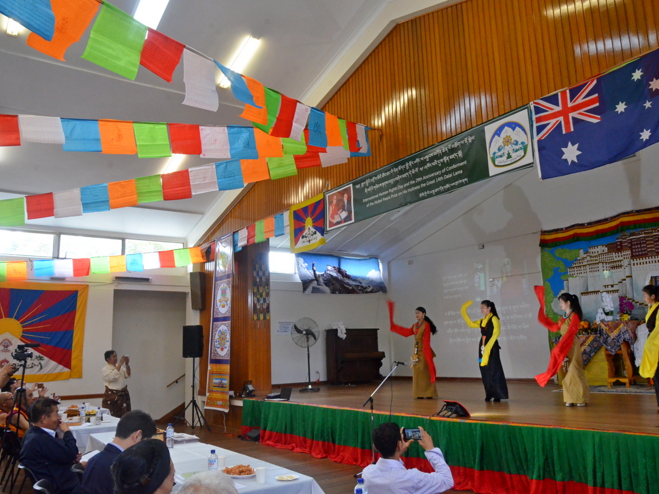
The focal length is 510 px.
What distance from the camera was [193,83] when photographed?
401cm

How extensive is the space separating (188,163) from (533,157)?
632 centimetres

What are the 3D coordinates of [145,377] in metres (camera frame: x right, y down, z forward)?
(-4.01, 2.84, 11.26)

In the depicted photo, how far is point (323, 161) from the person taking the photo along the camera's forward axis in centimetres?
673

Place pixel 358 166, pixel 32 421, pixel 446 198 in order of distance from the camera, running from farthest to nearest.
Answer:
1. pixel 446 198
2. pixel 358 166
3. pixel 32 421

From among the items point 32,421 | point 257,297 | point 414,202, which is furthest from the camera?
point 257,297

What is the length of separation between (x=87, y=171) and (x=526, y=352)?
896 cm

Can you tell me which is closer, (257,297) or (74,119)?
(74,119)

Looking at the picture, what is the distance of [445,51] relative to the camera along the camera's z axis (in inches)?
243

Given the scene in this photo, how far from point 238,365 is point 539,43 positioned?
7.29m

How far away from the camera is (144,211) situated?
10630 millimetres

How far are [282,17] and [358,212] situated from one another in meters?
2.85

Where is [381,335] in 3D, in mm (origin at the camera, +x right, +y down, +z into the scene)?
(1343, 2297, 13222)

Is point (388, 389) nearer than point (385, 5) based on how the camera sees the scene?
No

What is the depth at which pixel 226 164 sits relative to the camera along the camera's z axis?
257 inches

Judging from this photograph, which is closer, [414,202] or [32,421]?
[32,421]

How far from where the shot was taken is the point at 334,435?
21.7 feet

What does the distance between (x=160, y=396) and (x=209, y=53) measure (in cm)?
757

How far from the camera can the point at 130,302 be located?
11.4 meters

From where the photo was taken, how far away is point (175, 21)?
6563 mm

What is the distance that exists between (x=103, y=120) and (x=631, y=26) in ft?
15.8

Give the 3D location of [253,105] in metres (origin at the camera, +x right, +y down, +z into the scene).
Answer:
(-0.70, -1.29, 4.72)

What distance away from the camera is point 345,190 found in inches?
278
